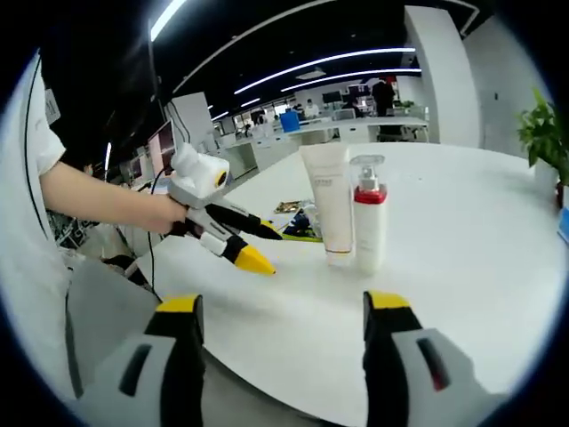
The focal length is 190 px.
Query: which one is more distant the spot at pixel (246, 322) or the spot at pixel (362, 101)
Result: the spot at pixel (362, 101)
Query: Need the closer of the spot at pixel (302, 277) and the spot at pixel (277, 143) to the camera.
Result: the spot at pixel (302, 277)
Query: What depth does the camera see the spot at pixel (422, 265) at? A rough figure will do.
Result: 22 cm
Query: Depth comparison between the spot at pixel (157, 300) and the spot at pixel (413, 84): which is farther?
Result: the spot at pixel (413, 84)
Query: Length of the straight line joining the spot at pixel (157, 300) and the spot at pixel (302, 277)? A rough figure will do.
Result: 31 cm
